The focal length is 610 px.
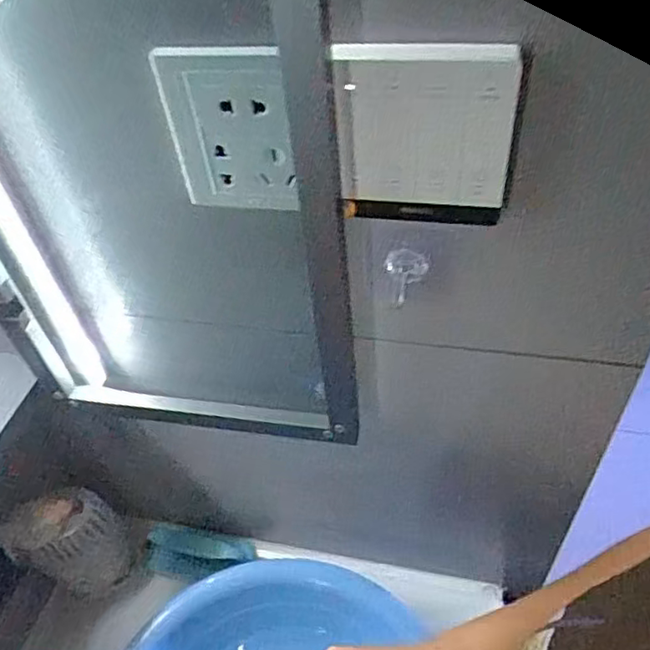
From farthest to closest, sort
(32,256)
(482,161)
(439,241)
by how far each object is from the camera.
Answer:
(32,256) → (439,241) → (482,161)

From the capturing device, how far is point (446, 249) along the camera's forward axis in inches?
13.18

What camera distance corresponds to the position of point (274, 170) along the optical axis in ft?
1.051

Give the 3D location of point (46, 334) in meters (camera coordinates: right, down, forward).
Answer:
(-0.204, 0.007, 0.444)

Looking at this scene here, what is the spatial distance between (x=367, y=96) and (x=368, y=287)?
0.434 feet

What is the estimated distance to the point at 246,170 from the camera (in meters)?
0.325

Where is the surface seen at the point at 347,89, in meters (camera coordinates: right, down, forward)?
(0.010, -0.106, 0.273)

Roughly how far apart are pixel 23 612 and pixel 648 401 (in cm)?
59.9

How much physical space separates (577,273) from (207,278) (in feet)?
0.770

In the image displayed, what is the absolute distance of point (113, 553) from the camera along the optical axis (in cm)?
65.1

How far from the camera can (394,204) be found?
0.314m

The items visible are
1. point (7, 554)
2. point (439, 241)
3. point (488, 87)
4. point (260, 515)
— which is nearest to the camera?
point (488, 87)

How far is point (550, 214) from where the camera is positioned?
12.16 inches

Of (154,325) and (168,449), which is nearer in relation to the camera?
(154,325)

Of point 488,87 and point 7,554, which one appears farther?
point 7,554

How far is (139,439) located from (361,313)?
0.298m

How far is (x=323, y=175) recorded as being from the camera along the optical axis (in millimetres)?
312

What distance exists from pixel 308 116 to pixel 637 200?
171mm

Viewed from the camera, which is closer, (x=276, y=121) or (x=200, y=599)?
(x=276, y=121)

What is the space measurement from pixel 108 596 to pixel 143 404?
320 millimetres

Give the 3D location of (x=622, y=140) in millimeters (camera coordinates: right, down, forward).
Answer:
(138, -85, 280)

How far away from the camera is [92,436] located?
57.8cm

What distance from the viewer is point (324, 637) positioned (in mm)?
615
